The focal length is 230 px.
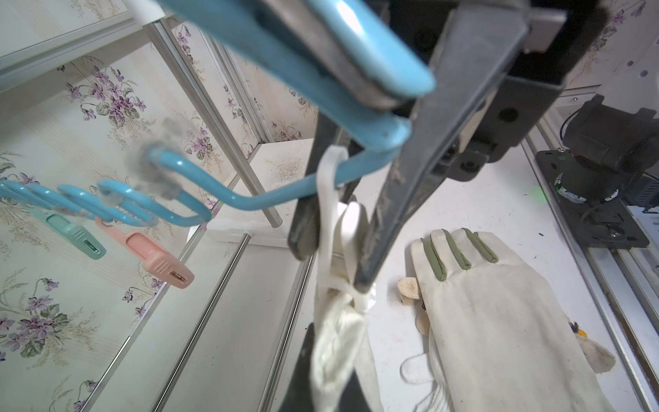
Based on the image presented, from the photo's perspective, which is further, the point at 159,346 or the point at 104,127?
the point at 104,127

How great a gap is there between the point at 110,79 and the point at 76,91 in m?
0.06

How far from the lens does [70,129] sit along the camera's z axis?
0.40 metres

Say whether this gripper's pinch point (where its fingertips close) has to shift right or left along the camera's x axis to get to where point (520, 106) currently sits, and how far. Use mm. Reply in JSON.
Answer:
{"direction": "right", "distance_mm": 70}

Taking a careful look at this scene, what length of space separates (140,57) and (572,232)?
857 millimetres

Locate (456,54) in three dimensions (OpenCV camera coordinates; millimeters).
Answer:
(35, -37, 61)

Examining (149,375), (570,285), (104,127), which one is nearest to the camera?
(570,285)

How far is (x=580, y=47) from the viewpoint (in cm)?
6.7

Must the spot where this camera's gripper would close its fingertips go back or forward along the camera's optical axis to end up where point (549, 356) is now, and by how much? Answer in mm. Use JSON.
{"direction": "forward", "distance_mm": 140}

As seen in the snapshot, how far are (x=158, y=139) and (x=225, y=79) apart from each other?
28.8 cm

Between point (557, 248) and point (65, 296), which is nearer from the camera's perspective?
point (557, 248)

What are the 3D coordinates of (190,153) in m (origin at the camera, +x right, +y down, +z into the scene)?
(-0.359, -0.123, 0.615)

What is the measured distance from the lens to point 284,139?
0.86 metres

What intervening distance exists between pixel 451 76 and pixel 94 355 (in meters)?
0.64

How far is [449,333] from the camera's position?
0.28 meters

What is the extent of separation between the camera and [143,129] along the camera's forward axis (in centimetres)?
51.0

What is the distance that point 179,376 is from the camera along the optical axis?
1.202 ft

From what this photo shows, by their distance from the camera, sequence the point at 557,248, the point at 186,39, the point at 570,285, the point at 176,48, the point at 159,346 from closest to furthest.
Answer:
the point at 176,48 → the point at 570,285 → the point at 557,248 → the point at 159,346 → the point at 186,39

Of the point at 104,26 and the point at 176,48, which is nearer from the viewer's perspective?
the point at 176,48

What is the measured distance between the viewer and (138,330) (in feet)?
1.54

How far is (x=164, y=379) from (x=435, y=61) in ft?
1.70

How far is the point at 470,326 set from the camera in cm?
27.7

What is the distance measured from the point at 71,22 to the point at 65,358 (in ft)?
1.77

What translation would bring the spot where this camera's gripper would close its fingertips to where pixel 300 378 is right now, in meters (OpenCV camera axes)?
(-0.007, -0.003, -0.029)

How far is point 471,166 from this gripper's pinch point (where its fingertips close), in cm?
9.3

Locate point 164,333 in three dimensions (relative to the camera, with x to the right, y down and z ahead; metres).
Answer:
(-0.297, 0.224, 0.424)

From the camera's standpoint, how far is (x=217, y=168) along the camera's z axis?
0.69 m
